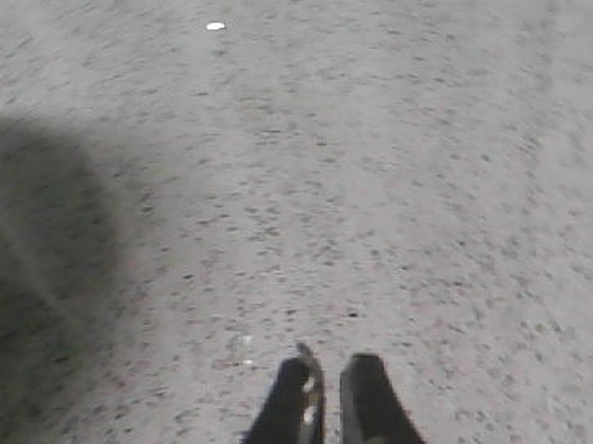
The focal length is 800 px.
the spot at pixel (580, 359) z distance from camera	9.3in.
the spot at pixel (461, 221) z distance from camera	11.0in.
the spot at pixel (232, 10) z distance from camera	15.4in.
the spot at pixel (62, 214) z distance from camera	12.2in.
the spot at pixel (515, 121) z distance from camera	12.3in.
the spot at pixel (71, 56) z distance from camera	15.1in.
